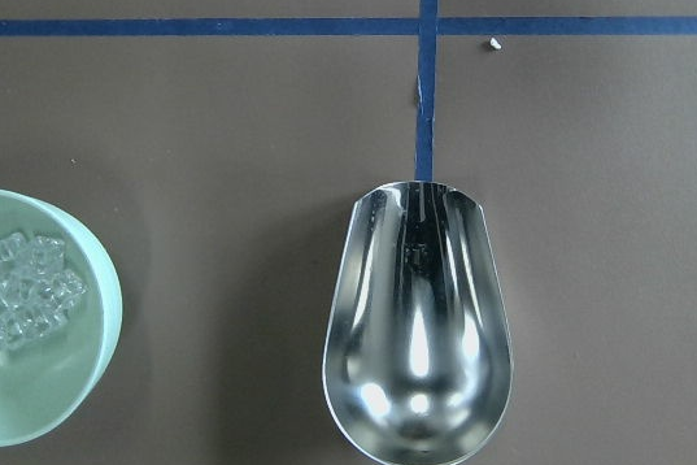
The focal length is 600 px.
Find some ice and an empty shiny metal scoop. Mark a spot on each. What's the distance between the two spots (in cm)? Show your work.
Ice: pixel (18, 290), depth ≈ 35.9 cm
Empty shiny metal scoop: pixel (419, 320), depth ≈ 32.3 cm
Offset in the image plane ≈ 23.8 cm
Depth offset = 35.9 − 32.3 = 3.6 cm
Straight-line distance = √(offset in the image plane² + depth offset²) = √(23.8² + 3.6²) = 24.1 cm
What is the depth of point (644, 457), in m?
0.338
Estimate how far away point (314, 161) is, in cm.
35.2
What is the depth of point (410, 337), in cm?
32.2
